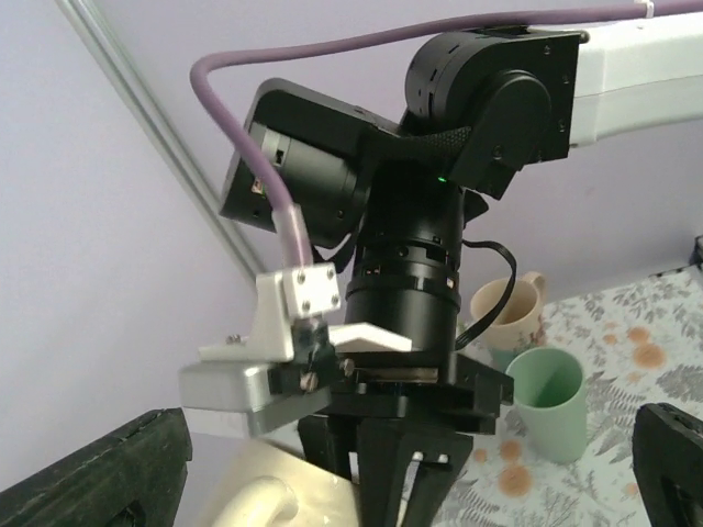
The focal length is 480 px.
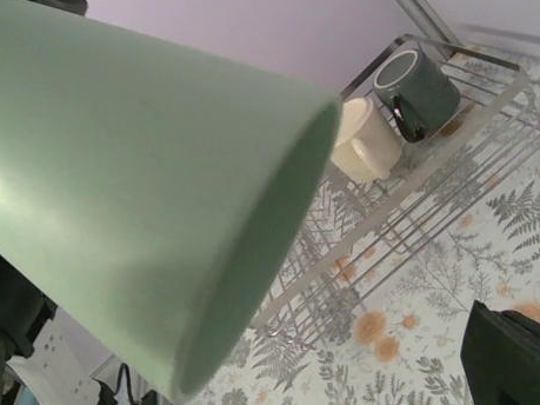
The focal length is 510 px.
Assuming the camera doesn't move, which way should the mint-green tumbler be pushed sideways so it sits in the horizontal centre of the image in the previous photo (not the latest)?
left
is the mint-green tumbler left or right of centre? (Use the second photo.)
left
